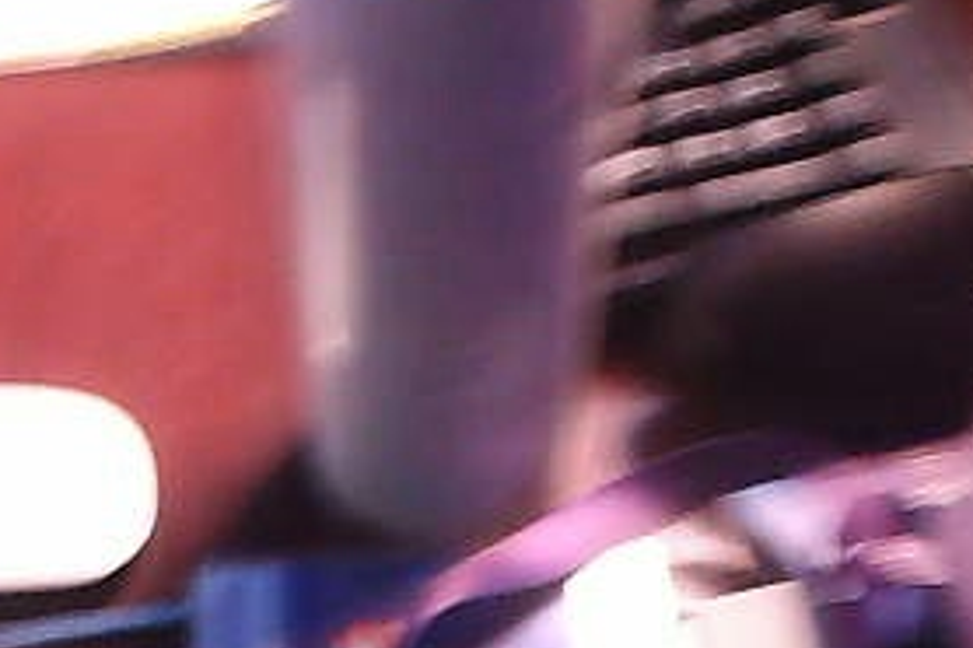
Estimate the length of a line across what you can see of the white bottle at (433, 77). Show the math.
Real size ≈ 6.0 cm
Edges: (292, 77), (614, 77)
Size in the image = 614 - 292 = 322 px
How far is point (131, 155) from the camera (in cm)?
48.4
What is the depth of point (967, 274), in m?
0.37
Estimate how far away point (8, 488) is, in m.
0.38
